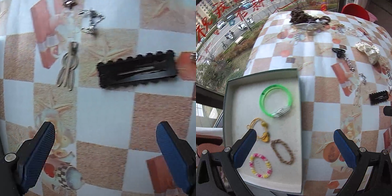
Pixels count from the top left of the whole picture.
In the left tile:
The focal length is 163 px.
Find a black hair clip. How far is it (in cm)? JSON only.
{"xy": [137, 70], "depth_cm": 16.3}
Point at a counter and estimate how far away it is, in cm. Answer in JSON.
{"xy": [109, 113], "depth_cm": 17.8}
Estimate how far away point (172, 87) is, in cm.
15.9
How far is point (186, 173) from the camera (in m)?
0.06
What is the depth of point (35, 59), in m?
0.20
